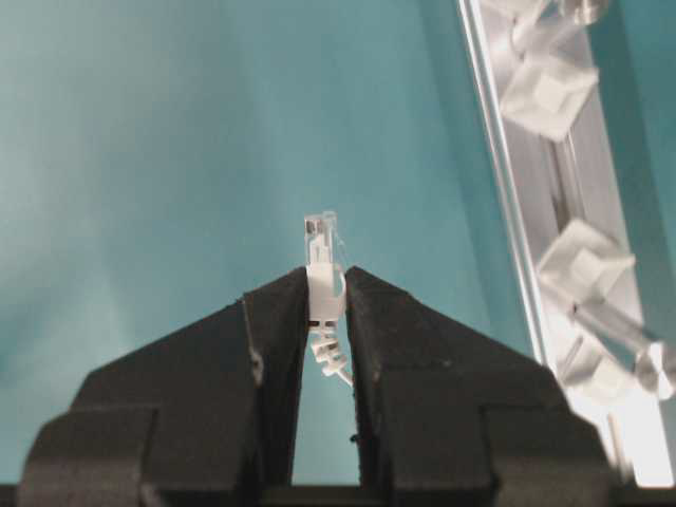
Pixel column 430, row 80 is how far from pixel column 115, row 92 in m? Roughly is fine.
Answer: Around 0.11 m
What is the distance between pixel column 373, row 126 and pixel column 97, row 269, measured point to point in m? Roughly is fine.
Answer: Around 0.11 m
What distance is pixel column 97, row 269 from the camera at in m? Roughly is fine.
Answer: Around 0.24 m
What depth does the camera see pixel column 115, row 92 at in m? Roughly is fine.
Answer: Around 0.23 m
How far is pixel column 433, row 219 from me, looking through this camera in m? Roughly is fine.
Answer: Around 0.23 m
